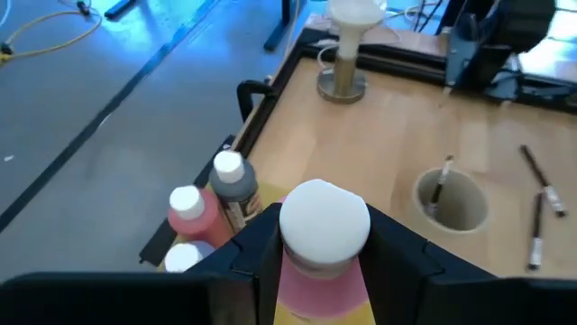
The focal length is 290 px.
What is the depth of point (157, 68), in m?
1.973
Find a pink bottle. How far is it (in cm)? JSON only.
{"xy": [196, 221], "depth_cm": 28.0}
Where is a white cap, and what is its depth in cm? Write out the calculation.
Pixel: (229, 167)
Opposite edges: (228, 151), (228, 182)
Apparent size = 182 − 151 = 31 px
Real size ≈ 3.2 cm
Depth = focal length × real size / apparent size = 290 × 3.2 / 31 = 29.9 cm
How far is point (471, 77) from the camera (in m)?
0.544
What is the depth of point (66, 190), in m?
1.439
